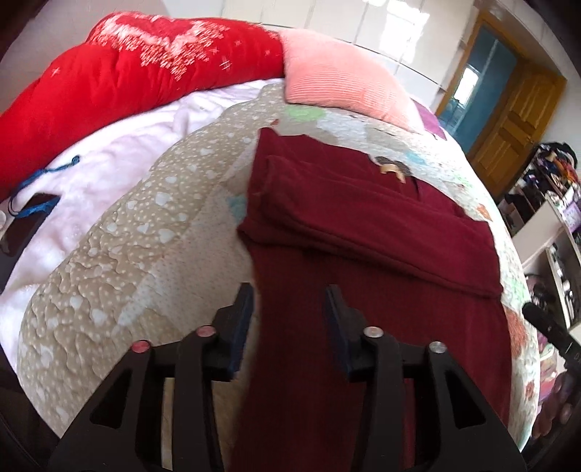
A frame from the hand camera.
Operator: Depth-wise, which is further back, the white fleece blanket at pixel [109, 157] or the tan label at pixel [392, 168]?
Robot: The farther one is the tan label.
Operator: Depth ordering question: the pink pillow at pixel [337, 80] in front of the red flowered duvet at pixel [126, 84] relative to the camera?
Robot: No
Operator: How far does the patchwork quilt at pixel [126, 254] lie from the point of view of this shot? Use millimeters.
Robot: I'd estimate 155 millimeters.
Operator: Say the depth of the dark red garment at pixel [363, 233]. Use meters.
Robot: About 0.193 meters from the camera.
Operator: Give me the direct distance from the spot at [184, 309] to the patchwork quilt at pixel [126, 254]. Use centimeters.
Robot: Best guess: 7.4 centimeters.
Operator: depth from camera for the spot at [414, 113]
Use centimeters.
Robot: Its depth is about 47.9 centimeters.
